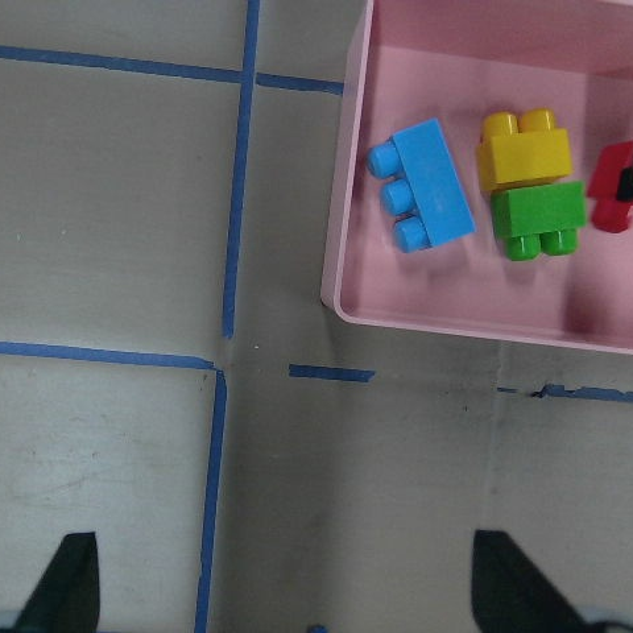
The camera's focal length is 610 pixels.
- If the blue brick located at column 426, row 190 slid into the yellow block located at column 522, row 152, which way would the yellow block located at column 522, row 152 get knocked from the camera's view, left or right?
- Right.
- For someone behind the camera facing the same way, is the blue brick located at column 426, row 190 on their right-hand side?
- Yes.
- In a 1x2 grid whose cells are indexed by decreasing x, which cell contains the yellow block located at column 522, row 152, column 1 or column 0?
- Column 0.
